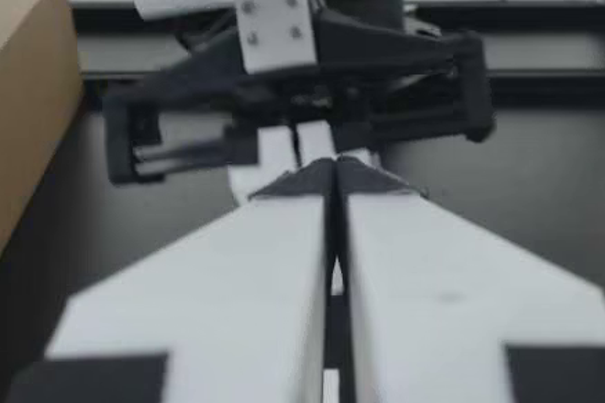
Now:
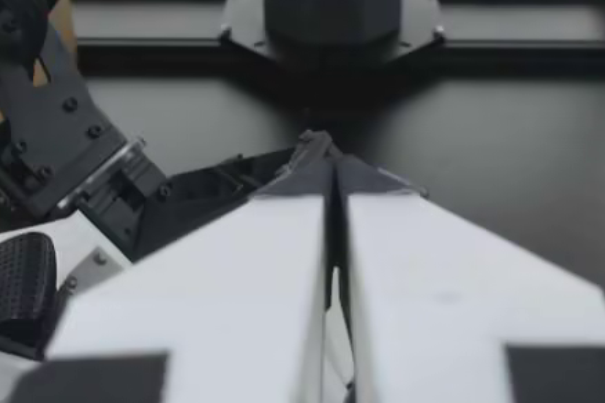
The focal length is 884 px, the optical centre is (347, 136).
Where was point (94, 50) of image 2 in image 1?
[98, 84]
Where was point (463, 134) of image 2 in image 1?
[466, 163]
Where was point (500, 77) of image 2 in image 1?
[503, 106]
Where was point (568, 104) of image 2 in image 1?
[571, 131]
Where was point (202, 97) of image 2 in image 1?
[207, 128]
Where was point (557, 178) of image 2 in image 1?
[560, 207]
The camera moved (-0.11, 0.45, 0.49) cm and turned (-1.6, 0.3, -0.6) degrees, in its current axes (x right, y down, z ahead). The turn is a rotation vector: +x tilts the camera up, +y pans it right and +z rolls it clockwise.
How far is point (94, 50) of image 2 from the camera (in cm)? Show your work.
Same point in image 1: (98, 84)
Lens distortion: small
Without the rotation = (98, 84) rotated by (1.6, -0.3, 0.6) degrees = (93, 56)
Disparity in y = 56 − 50 = 6 px, too small to triangulate
Estimated depth ≈ 77.2 cm
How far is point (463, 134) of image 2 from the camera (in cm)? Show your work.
Same point in image 1: (466, 163)
Lens distortion: small
Without the rotation = (466, 163) rotated by (1.6, -0.3, 0.6) degrees = (461, 140)
Disparity in y = 140 − 134 = 6 px, too small to triangulate
Estimated depth ≈ 68.2 cm
